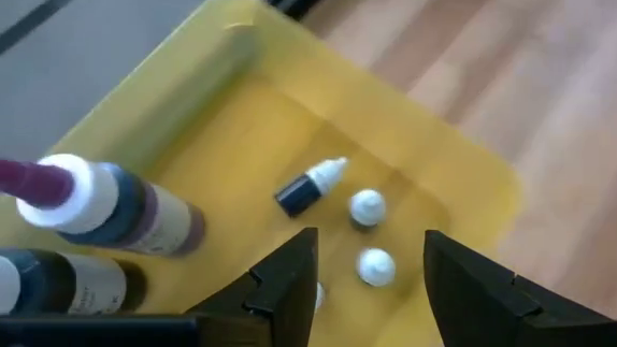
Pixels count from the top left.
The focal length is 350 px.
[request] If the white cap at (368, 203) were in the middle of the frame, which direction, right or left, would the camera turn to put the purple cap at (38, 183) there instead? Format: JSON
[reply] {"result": "left"}
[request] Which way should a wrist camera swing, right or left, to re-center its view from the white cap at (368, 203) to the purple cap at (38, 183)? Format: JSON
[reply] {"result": "left"}
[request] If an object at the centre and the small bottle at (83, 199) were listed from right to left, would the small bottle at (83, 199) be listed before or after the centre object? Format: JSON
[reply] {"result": "after"}
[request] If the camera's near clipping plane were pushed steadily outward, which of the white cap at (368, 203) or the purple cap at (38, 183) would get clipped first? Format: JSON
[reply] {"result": "the purple cap"}
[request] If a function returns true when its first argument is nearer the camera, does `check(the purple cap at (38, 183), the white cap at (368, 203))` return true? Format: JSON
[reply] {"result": "yes"}
